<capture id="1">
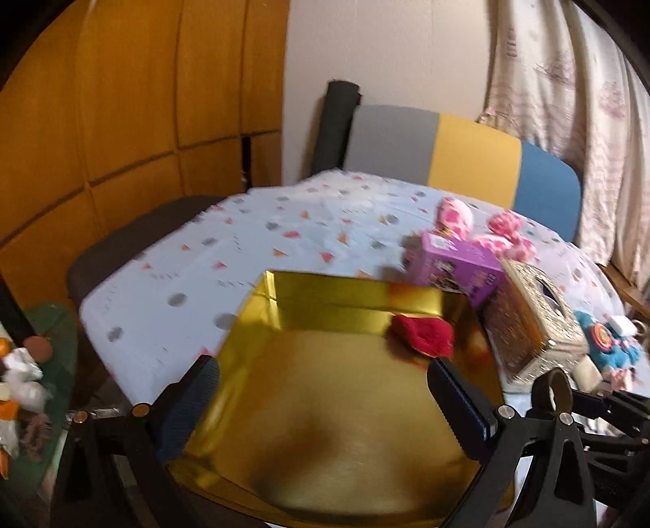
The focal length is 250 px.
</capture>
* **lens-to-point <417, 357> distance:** 0.277 meters
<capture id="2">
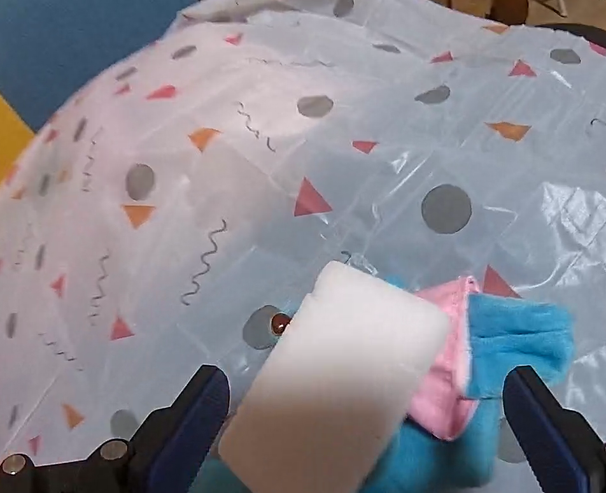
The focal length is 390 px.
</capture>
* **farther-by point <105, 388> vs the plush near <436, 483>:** 0.133 meters
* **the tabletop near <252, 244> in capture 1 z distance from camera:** 0.474 meters
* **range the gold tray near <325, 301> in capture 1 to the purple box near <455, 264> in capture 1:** 0.179 meters
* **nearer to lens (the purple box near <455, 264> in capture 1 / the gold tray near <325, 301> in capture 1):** the purple box
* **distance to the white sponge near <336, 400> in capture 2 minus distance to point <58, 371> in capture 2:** -0.180 meters
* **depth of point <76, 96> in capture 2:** 0.477 meters
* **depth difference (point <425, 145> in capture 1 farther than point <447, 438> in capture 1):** 0.640 meters
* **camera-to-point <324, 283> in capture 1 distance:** 0.325 meters
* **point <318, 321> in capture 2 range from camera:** 0.146 meters
